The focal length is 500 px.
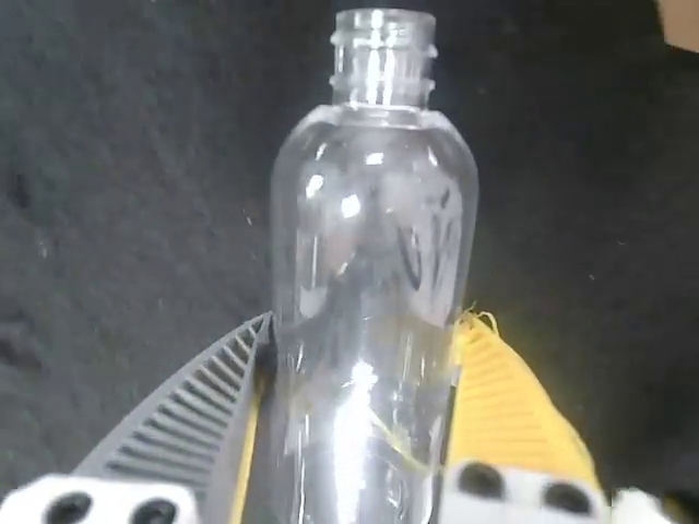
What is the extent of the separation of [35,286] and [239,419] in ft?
0.306

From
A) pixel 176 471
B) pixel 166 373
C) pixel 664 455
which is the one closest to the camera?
pixel 176 471

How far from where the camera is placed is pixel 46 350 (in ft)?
0.542

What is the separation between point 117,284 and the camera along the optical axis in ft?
0.504

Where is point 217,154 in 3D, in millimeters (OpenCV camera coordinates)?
(-33, -27, 135)

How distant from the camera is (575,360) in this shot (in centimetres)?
18.2

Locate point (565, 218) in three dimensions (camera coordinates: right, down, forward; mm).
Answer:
(69, -11, 152)

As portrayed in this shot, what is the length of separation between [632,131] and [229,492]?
0.449 ft

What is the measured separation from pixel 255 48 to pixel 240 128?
2.0 centimetres

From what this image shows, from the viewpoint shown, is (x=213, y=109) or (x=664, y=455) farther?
(x=664, y=455)

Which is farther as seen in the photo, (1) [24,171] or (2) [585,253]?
(2) [585,253]

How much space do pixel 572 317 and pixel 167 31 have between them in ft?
0.499

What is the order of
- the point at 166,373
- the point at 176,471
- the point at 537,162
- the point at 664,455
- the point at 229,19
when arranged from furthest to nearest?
the point at 664,455
the point at 166,373
the point at 537,162
the point at 229,19
the point at 176,471

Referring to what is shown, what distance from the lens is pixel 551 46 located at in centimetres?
12.5

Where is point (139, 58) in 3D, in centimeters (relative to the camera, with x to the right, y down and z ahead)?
(-4.8, -4.8, 12.1)

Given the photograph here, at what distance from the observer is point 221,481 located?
0.084 metres

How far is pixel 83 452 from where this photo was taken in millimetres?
191

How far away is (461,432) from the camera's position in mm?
91

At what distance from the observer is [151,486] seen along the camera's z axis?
0.243 feet

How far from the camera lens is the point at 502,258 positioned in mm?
158

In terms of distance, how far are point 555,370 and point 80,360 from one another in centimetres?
16.8

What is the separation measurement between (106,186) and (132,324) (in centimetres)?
4.8
